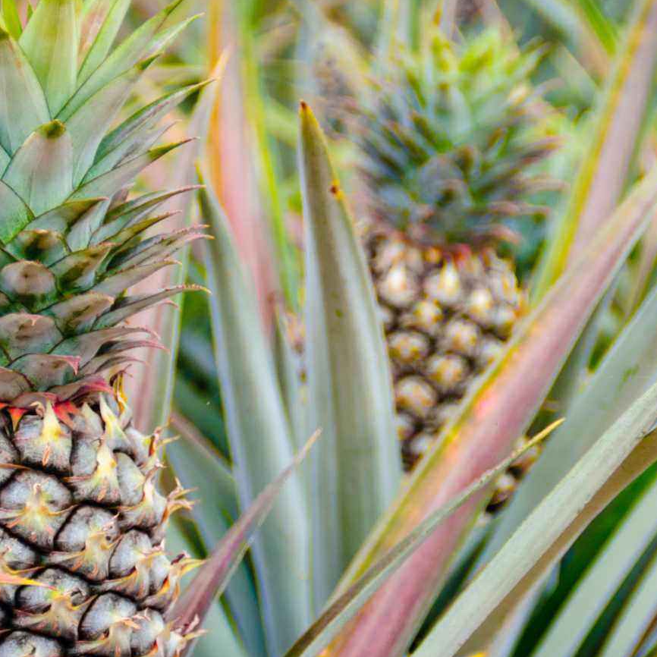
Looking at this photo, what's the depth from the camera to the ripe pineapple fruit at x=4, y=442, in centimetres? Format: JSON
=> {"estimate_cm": 37.8}
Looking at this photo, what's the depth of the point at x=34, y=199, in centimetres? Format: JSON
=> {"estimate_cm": 38.6}
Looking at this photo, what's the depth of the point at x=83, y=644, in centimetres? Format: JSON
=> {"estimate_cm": 38.3}
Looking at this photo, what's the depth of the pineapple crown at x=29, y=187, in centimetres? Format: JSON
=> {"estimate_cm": 38.2}
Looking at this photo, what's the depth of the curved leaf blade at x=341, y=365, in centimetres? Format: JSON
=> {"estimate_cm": 49.2}
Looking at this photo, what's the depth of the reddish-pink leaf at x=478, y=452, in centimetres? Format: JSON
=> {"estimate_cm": 46.4}
